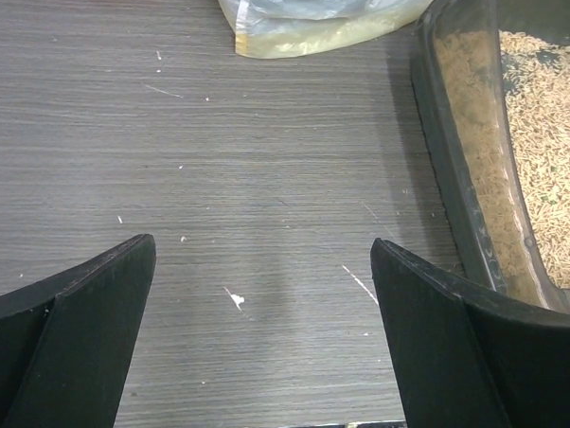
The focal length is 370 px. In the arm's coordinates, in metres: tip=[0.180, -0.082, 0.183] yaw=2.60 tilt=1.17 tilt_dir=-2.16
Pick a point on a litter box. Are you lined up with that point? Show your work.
Litter box: at (459, 65)
Spot straight below the gripper: (241, 279)
Error right in the picture: about 0.165 m
Error up in the picture: about 0.162 m
Picture right, in the arm's axes = (cos(yaw), sin(yaw)) = (cos(2.60), sin(2.60)) = (-0.857, 0.516)
Picture up, in the arm's axes = (-sin(yaw), cos(yaw)) = (-0.516, -0.857)
Move = error right * picture right + error up * picture up = 0.165 * (-0.857, 0.516) + 0.162 * (-0.516, -0.857) = (-0.225, -0.054) m
Goal = tip + move = (0.180, -0.082) + (-0.225, -0.054) = (-0.045, -0.136) m
Length of the move = sqrt((-0.225)^2 + (-0.054)^2) = 0.231 m
Lined up (within 0.02 m)? 0.231 >= 0.02, so no
